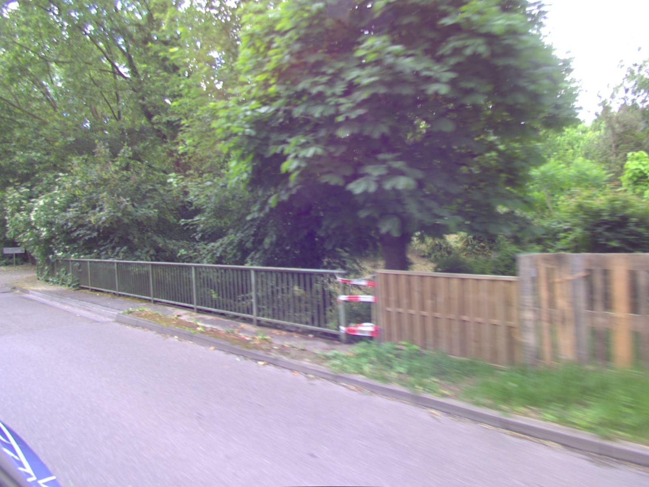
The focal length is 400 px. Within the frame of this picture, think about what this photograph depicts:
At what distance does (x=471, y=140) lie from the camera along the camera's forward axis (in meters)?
4.87

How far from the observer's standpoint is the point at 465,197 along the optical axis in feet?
21.4

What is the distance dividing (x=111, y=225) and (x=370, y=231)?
9.55m

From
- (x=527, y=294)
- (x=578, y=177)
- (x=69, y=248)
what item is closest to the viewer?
(x=527, y=294)

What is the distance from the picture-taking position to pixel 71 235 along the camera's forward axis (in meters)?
14.4

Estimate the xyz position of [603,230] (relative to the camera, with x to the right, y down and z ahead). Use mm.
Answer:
(4927, -225, 6994)

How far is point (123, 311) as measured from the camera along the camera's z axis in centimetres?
883

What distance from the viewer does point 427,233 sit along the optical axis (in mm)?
5576

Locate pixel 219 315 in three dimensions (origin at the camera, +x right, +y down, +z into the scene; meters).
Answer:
(-4.25, 2.85, 16.69)

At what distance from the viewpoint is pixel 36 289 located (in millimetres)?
14829

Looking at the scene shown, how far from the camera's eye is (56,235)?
566 inches

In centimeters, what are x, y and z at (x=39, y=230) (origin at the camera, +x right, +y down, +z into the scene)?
(-1159, -52, 1684)

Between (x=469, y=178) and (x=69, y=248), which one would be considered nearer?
(x=469, y=178)

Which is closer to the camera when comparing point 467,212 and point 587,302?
point 587,302

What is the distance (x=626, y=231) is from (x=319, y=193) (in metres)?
5.05

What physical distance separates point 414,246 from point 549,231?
6.46ft

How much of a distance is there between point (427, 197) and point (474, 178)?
81 cm

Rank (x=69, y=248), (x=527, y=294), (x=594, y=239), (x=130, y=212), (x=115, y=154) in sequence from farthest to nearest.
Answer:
(x=115, y=154) > (x=69, y=248) > (x=130, y=212) > (x=594, y=239) > (x=527, y=294)

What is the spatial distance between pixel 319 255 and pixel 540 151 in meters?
4.80

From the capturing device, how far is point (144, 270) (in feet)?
32.8

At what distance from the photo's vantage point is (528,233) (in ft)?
19.6

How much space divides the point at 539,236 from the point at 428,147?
7.18ft

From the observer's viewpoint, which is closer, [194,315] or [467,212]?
[467,212]
